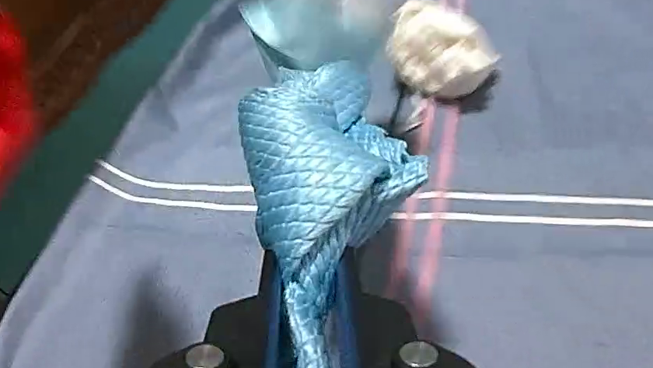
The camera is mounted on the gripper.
If this photo were turned upside down, would the crumpled white tissue ball show up to the left or right of the quilted light-blue plastic wrapper?
Answer: left
Is the crumpled white tissue ball the wrong answer to 'which is more to the left in this image, the crumpled white tissue ball or the quilted light-blue plastic wrapper?'
Answer: yes
Calling sorted(objects, key=lambda o: o.y) on pixel coordinates with y pointing down, which is first, the quilted light-blue plastic wrapper or the crumpled white tissue ball?
Answer: the crumpled white tissue ball
If a lamp at the camera lit two equally pale objects, which would get more light, the crumpled white tissue ball or the quilted light-blue plastic wrapper?
Answer: the quilted light-blue plastic wrapper
If y grows downward from the top of the photo, does the quilted light-blue plastic wrapper have a bigger y than the crumpled white tissue ball?
Answer: yes
